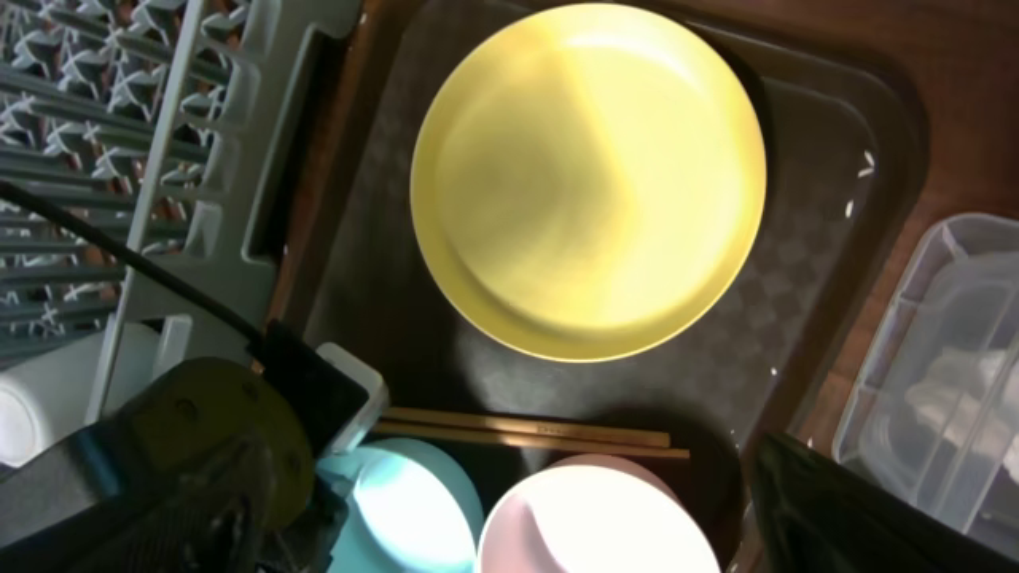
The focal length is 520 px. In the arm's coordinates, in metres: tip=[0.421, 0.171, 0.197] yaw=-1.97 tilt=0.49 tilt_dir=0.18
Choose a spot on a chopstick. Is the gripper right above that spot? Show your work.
Chopstick: pixel (645, 438)
Going straight down, the gripper lands at: (606, 339)
Error right in the image ≈ 0.021 m
Error up in the image ≈ -0.054 m
Image right, in the arm's axes = (cos(yaw), sin(yaw)) = (cos(-1.97), sin(-1.97)) = (-0.389, -0.921)
Image up, in the arm's axes = (-sin(yaw), cos(yaw)) = (0.921, -0.389)
Move = error right × image right + error up × image up = 0.021 × (-0.389, -0.921) + (-0.054) × (0.921, -0.389) = (-0.058, 0.002) m
Goal = tip + move = (0.421, 0.171) + (-0.058, 0.002) = (0.363, 0.173) m
Length of the move = √((-0.058)² + 0.002²) = 0.058 m
Lined up (within 0.02 m)? 0.058 ≥ 0.02, so no
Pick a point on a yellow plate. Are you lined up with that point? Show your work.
Yellow plate: pixel (589, 169)
Going straight down, the gripper lands at: (606, 339)
Error right in the image ≈ -0.011 m
Error up in the image ≈ 0.092 m
Image right, in the arm's axes = (cos(yaw), sin(yaw)) = (cos(-1.97), sin(-1.97)) = (-0.389, -0.921)
Image up, in the arm's axes = (-sin(yaw), cos(yaw)) = (0.921, -0.389)
Move = error right × image right + error up × image up = -0.011 × (-0.389, -0.921) + 0.092 × (0.921, -0.389) = (0.089, -0.026) m
Goal = tip + move = (0.421, 0.171) + (0.089, -0.026) = (0.510, 0.145) m
Length of the move = √(0.089² + (-0.026)²) = 0.093 m
Lined up (within 0.02 m)? 0.093 ≥ 0.02, so no
